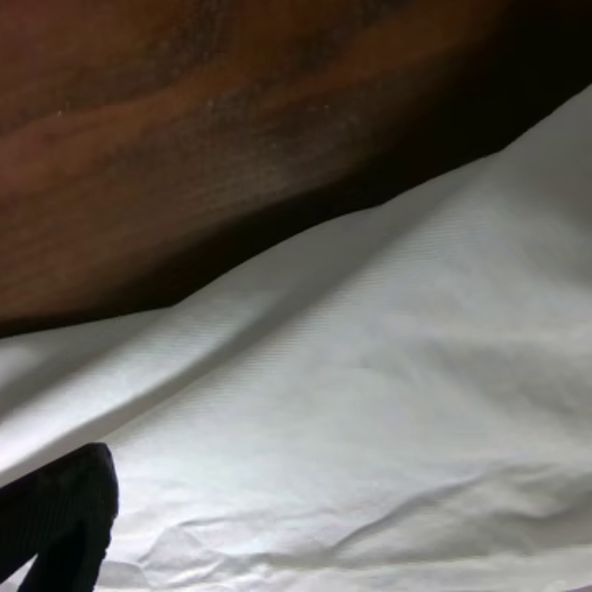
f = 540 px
the white fabric at (383, 416) less than 40 mm from the end effector fingertips
Write 1 for yes and 0 for no.
0
